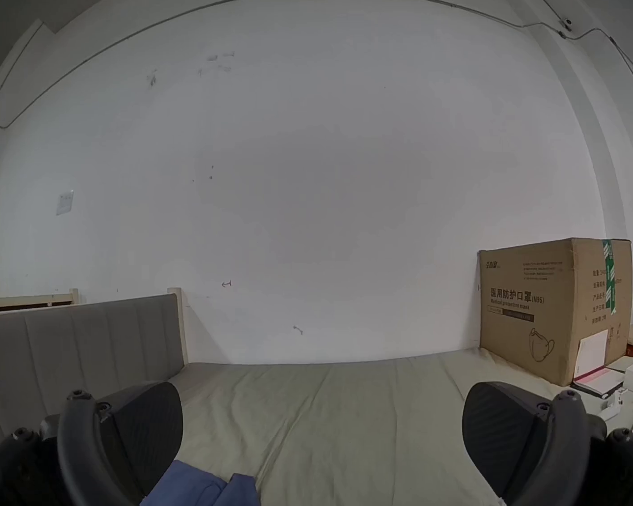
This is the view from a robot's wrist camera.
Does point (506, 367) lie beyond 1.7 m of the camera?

No.

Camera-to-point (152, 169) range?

1.23 m.

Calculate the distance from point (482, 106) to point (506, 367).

1.46 m.

